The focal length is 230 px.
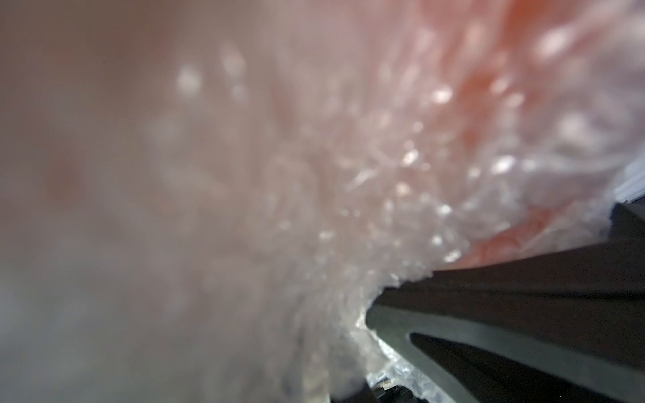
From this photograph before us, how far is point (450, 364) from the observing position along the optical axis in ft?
0.277

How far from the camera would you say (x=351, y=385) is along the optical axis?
0.060m

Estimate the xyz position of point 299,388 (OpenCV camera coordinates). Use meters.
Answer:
(-0.008, 0.073, 0.092)

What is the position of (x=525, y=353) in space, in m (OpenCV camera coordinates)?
(0.057, 0.040, 0.062)

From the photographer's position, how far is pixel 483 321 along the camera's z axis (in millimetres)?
67

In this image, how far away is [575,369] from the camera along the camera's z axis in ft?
0.180

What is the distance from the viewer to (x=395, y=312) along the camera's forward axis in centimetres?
8.7

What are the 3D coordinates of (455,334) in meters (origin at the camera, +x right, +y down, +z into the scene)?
(0.046, 0.043, 0.075)

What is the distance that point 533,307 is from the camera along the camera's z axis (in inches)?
2.50

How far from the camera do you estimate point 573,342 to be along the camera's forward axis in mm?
54

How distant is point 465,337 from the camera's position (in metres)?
0.073

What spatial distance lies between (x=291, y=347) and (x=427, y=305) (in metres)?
0.049

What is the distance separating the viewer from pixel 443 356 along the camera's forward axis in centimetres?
8.6
